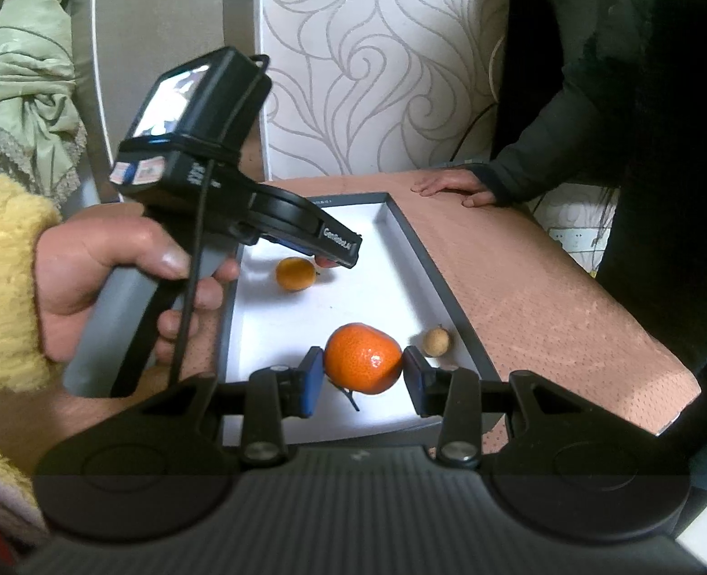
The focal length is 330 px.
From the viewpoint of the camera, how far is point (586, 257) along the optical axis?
926mm

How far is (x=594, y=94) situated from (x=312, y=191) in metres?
0.455

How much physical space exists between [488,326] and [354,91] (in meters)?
0.525

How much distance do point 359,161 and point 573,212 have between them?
0.646 meters

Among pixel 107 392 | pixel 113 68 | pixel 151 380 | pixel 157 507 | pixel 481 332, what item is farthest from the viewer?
pixel 113 68

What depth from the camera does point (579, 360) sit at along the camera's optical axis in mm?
245

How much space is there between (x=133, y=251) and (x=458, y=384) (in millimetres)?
145

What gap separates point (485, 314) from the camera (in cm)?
29.8

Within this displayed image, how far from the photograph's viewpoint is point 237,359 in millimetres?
246

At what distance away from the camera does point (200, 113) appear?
0.384ft

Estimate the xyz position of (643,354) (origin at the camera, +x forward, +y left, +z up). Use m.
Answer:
(0.231, -0.281, -0.070)

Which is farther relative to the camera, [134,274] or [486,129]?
[486,129]

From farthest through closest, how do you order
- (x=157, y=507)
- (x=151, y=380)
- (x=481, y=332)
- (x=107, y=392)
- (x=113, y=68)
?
(x=113, y=68), (x=481, y=332), (x=151, y=380), (x=107, y=392), (x=157, y=507)

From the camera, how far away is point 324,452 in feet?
0.187

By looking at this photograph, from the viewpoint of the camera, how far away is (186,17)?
1.282ft

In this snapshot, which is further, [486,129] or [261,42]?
[486,129]

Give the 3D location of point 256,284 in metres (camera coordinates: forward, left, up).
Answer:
(0.328, 0.097, 0.003)

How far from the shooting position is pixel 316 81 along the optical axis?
557 millimetres

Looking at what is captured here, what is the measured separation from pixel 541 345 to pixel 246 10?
645 millimetres

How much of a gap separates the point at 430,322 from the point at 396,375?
0.159 metres

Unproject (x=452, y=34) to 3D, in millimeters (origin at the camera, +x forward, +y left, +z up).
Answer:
(512, -195, 503)

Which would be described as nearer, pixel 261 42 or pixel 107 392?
pixel 107 392

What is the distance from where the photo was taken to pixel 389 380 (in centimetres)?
13.6
